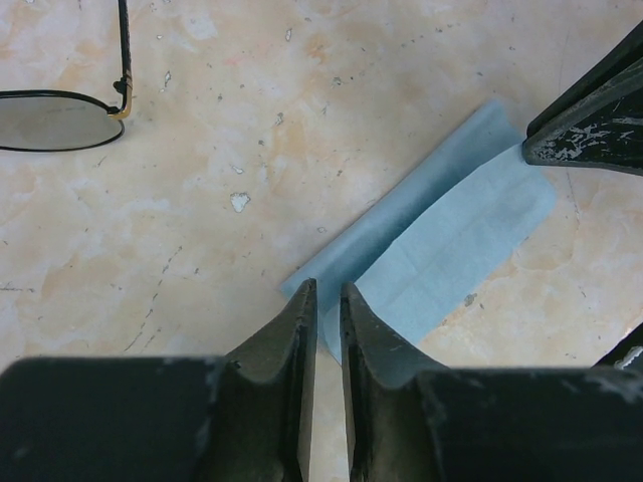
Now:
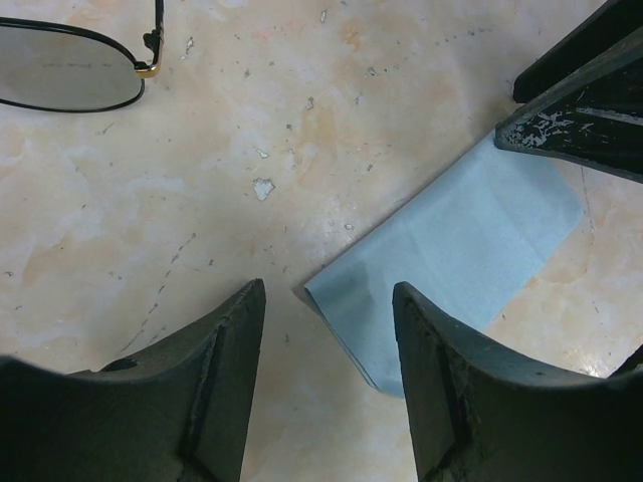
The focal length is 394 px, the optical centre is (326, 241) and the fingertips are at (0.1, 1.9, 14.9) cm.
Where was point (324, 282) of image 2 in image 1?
[298, 282]
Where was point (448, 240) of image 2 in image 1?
[416, 236]
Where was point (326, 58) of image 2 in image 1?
[292, 74]
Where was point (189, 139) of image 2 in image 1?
[171, 163]
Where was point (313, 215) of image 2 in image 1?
[287, 221]
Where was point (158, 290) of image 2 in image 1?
[152, 298]
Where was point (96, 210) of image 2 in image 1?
[97, 232]
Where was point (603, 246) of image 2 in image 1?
[590, 230]
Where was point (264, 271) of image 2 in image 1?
[244, 276]
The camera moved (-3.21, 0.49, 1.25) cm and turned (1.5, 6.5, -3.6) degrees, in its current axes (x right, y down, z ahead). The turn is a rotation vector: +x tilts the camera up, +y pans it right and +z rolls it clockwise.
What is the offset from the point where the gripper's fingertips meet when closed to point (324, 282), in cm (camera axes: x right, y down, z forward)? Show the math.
In image 1: (298, 282)
Lens distortion: small
Without the rotation = (298, 282) rotated by (-1.5, -6.5, 3.6) degrees = (249, 290)
Parallax in x = 249 − 324 = -75 px
Pixels from centre = 249 − 326 = -77 px
Depth = (focal length × move right − pixels from centre × move ahead) ÷ parallax = (394 × (-3.21) − (-77) × 1.25) ÷ (-75) = (-1264.74 − (-96.25)) ÷ (-75) = -1168.49 ÷ (-75) = 15.6 cm
Right of the camera = (x − centre x) × depth ÷ focal length = (324 − 326) × 15.6 ÷ 394 = -0.1 cm
Down from the camera = (y − centre y) × depth ÷ focal length = (282 − 241) × 15.6 ÷ 394 = 1.6 cm
From the fingertips = (right, down, depth) − fingertips = (-0.1, 1.6, 15.6) − (0.1, 1.9, 14.9) = (-0.2, -0.3, 0.7) cm
Is that point where the fingertips would close? maybe
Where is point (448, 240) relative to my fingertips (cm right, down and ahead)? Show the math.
In image 1: (416, 236)
Lens distortion: small
Without the rotation = (416, 236) rotated by (-1.5, -6.5, 3.6) degrees = (370, 250)
Parallax in x = 370 − 448 = -78 px
Pixels from centre = 370 − 326 = 44 px
Depth = (focal length × move right − pixels from centre × move ahead) ÷ parallax = (394 × (-3.21) − 44 × 1.25) ÷ (-78) = (-1264.74 − 55) ÷ (-78) = -1319.74 ÷ (-78) = 16.9 cm
Right of the camera = (x − centre x) × depth ÷ focal length = (448 − 326) × 16.9 ÷ 394 = 5.2 cm
Down from the camera = (y − centre y) × depth ÷ focal length = (240 − 241) × 16.9 ÷ 394 = 0.0 cm
From the fingertips = (right, down, depth) − fingertips = (5.2, 0.0, 16.9) − (0.1, 1.9, 14.9) = (5.1, -1.9, 2.0) cm
Is that point where the fingertips would close? no
